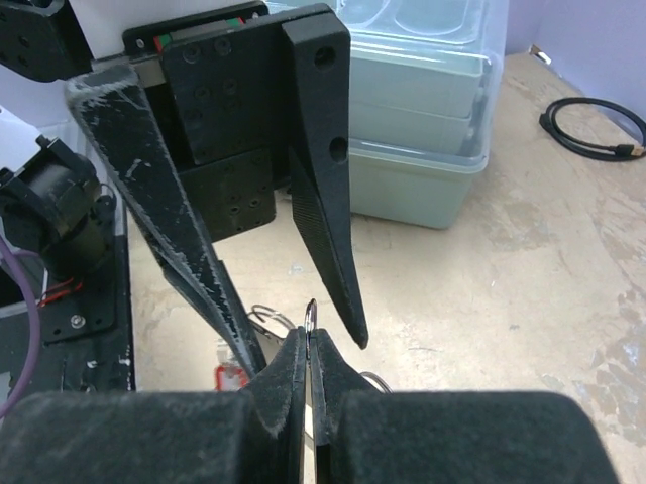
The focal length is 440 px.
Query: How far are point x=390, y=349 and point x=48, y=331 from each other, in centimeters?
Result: My estimate is 33.9 cm.
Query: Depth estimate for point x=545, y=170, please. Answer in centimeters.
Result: It's about 58.8 cm away.
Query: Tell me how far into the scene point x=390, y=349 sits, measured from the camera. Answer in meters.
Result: Somewhere near 0.426 m.
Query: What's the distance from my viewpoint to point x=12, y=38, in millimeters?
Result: Close to 148 mm.
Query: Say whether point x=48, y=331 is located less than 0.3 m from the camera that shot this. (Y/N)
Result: N
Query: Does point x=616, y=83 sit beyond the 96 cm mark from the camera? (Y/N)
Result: N
